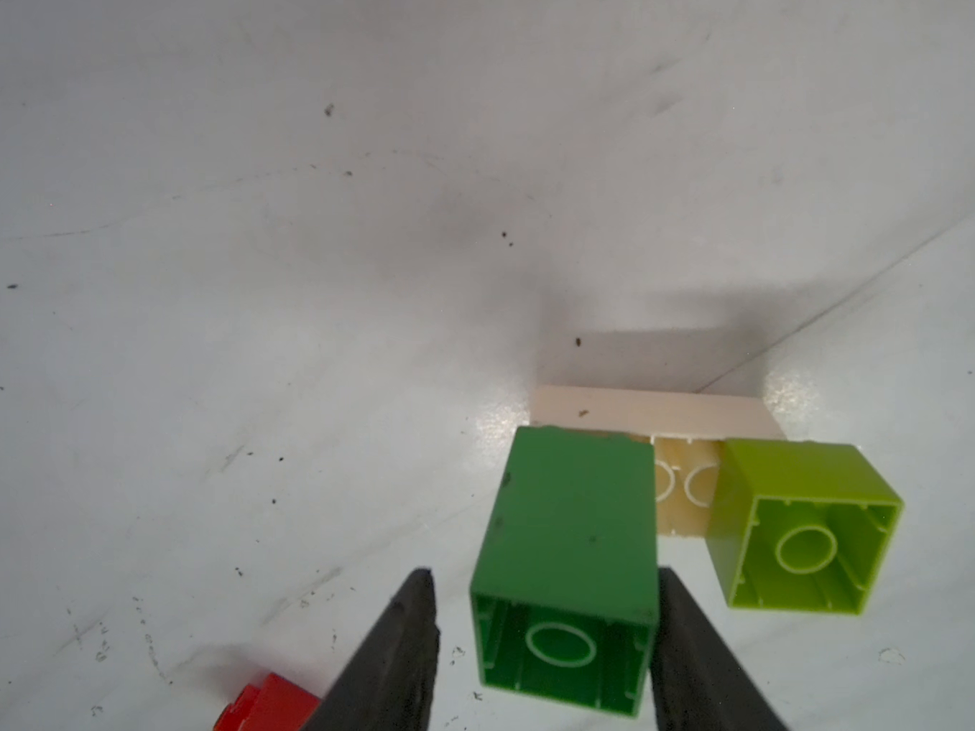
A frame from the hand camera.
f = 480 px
To make 'the red lego brick @ x=265, y=716 is ___ the camera than the lime green brick @ x=806, y=507' false, which would you put in the blank, closer to or farther from?
[A] closer to [B] farther from
A
Which side of the lime green brick @ x=806, y=507, right or left, should a spoon go if it must sit between the lime green brick @ x=806, y=507 and the red lego brick @ x=265, y=716 in the picture?
[A] left [B] right
A
A gripper starting at the camera moves straight at a fixed speed. Which of the lime green brick @ x=806, y=507 or the red lego brick @ x=265, y=716 takes less time to reach?
[A] the red lego brick [B] the lime green brick
B
Turning the photo upside down by spinning it 180 degrees, on which side would the lime green brick @ x=806, y=507 appear, right or left?
[A] right [B] left
B
